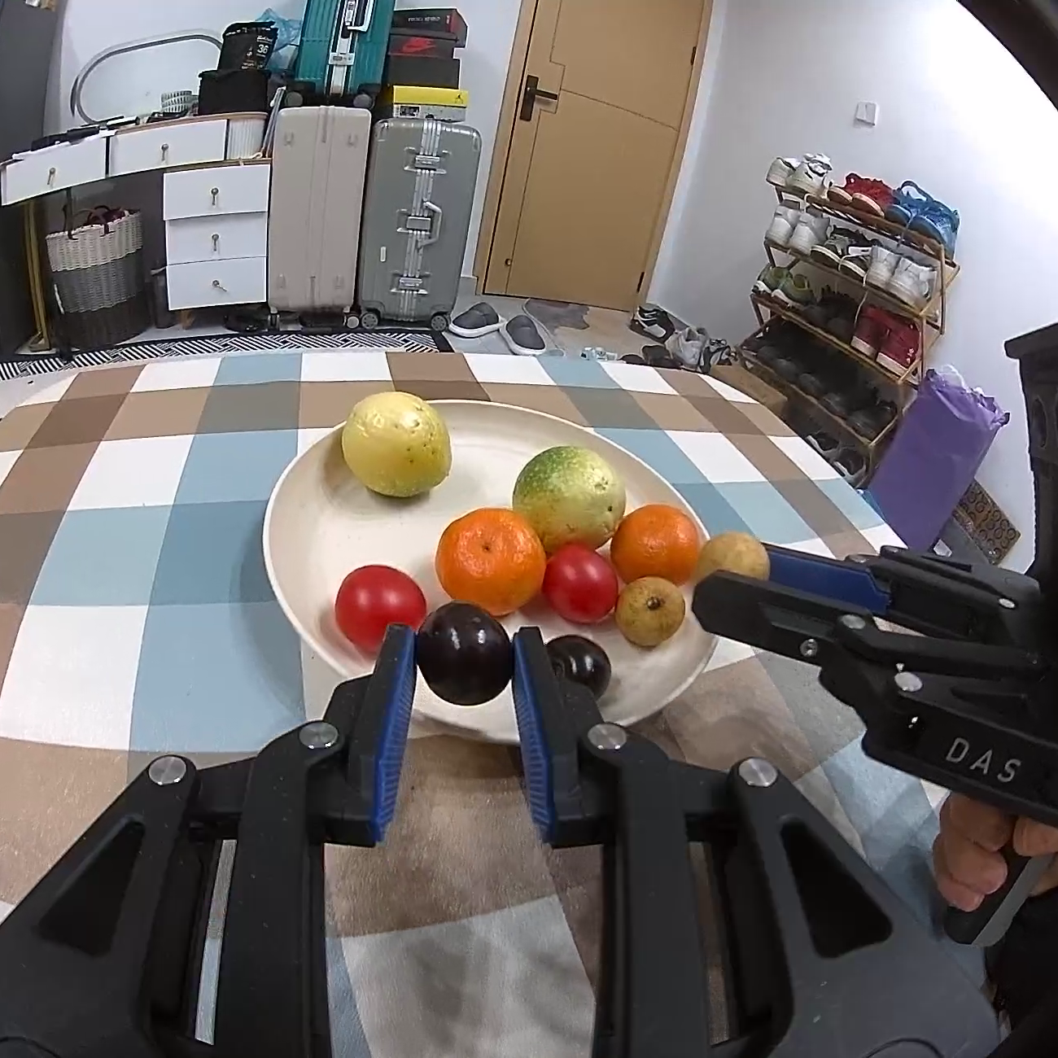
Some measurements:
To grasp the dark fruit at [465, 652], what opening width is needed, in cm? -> ~2.2 centimetres.
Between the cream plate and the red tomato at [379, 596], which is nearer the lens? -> The red tomato.
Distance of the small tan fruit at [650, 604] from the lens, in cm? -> ~17.9 centimetres.
